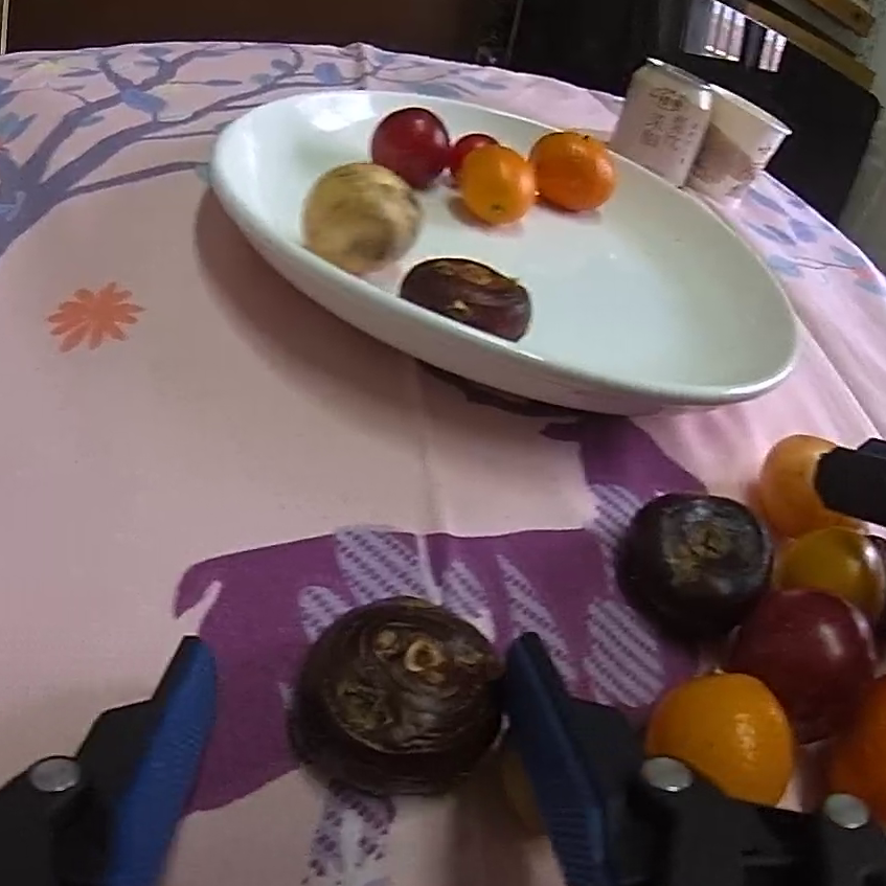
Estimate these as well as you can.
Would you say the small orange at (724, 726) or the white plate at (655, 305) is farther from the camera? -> white plate
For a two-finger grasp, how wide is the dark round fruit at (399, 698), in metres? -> 0.040
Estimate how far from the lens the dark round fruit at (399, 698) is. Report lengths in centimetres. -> 11.3
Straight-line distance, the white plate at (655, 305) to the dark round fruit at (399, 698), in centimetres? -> 22.6
